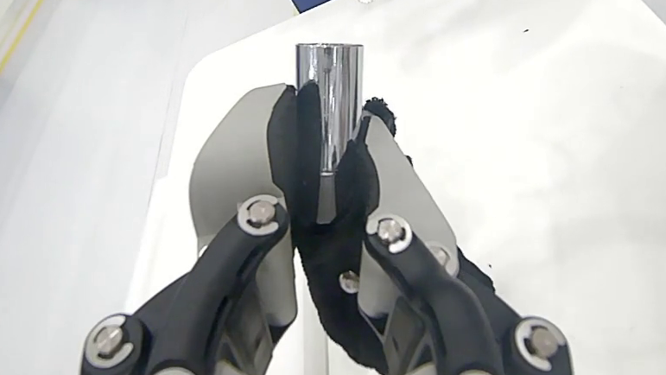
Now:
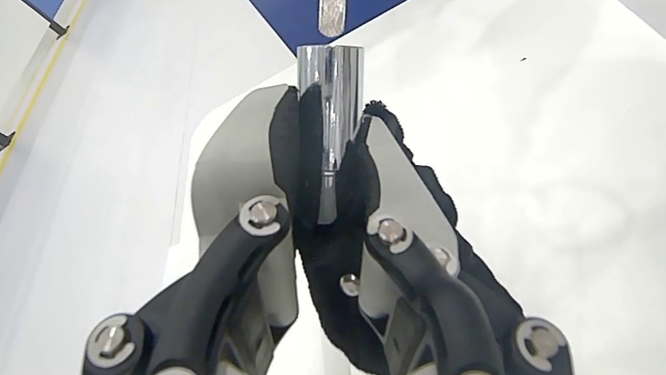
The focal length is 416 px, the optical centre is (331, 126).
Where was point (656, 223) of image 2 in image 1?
[635, 194]
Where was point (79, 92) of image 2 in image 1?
[68, 31]
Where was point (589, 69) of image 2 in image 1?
[590, 46]
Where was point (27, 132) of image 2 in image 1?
[11, 66]
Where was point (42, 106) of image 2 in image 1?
[29, 42]
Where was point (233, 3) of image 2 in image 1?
out of view
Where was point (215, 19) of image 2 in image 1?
out of view
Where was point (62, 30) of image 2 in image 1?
out of view
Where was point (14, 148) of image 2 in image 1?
out of view
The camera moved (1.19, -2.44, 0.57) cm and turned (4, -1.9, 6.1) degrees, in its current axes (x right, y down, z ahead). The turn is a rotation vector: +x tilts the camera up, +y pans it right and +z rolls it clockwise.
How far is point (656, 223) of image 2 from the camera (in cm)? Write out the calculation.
Same point in image 1: (635, 194)
Lens distortion: too large to triangulate
Estimated depth ≈ 30.1 cm
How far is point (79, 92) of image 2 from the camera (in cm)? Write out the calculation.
Same point in image 1: (68, 31)
Lens distortion: small
Without the rotation = (68, 31) rotated by (-4, 1.9, -6.1) degrees = (83, 89)
Parallax in x = 83 - 79 = 4 px, too small to triangulate
Estimated depth ≈ 285.7 cm
